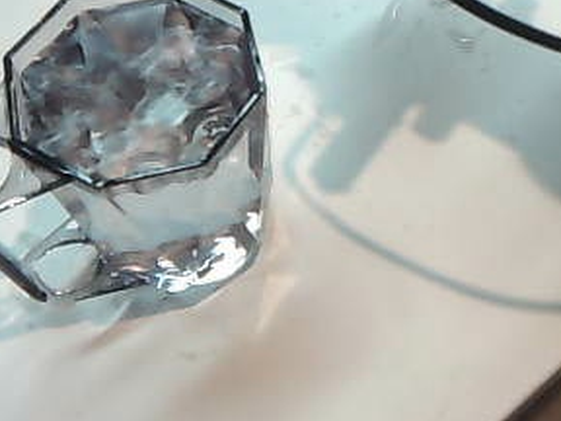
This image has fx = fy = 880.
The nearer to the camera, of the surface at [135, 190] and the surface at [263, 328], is the surface at [135, 190].
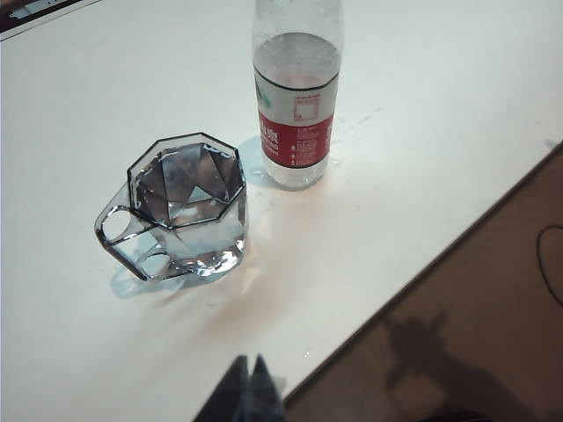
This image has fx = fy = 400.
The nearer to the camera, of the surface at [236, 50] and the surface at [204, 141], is the surface at [204, 141].
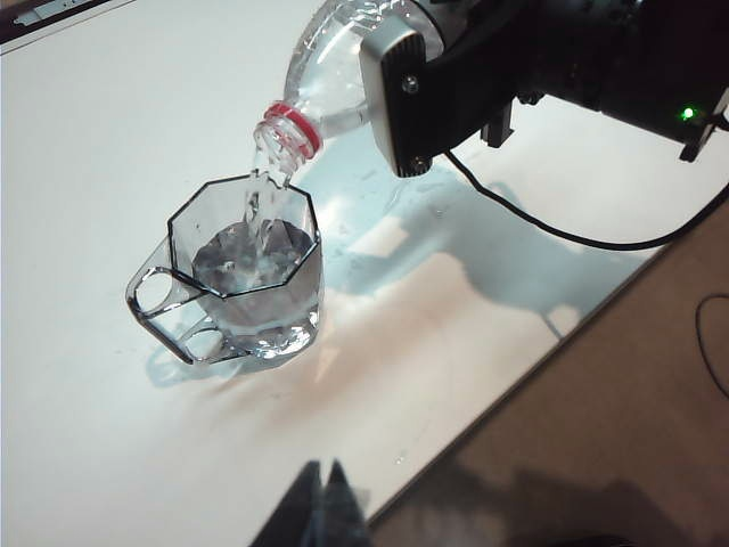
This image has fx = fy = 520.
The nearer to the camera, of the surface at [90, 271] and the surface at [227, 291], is the surface at [227, 291].
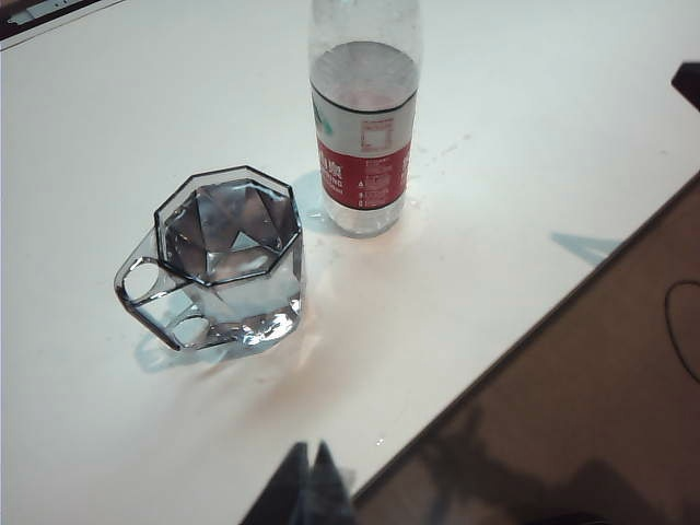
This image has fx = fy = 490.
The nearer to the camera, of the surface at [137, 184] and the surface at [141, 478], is the surface at [141, 478].
